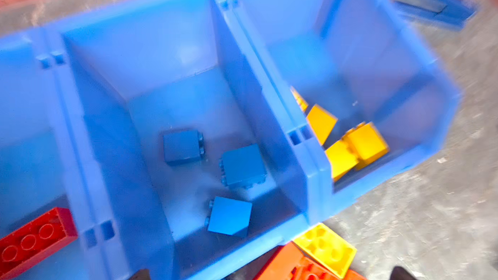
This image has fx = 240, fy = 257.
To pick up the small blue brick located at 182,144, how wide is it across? 4.4 cm, roughly.
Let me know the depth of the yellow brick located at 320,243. That's 25.4 cm.
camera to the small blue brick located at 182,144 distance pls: The camera is 27.4 cm from the small blue brick located at 182,144.
